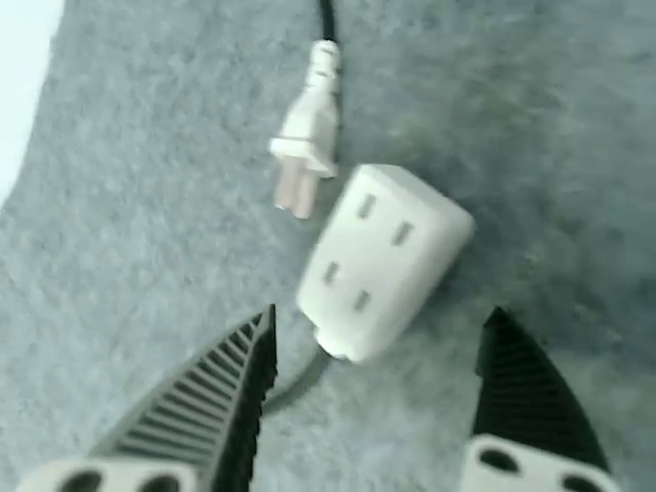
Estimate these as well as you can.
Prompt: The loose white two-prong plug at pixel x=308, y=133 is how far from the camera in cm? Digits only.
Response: 14.1

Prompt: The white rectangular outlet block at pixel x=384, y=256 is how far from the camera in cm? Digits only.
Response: 11.8

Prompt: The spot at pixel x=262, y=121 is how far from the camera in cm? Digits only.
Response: 16.9

